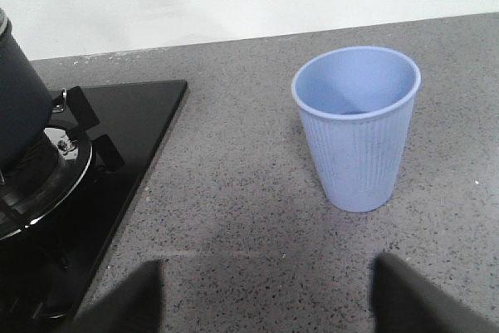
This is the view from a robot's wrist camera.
Question: how far do the fingers have to go forward to get to the light blue ribbed cup at (353, 93)
Answer: Roughly 21.8 cm

Question: You're looking through the wrist camera. How would you move to aim straight at the light blue ribbed cup at (353, 93)?
Answer: Right 6.8 cm, then up 2.0 cm

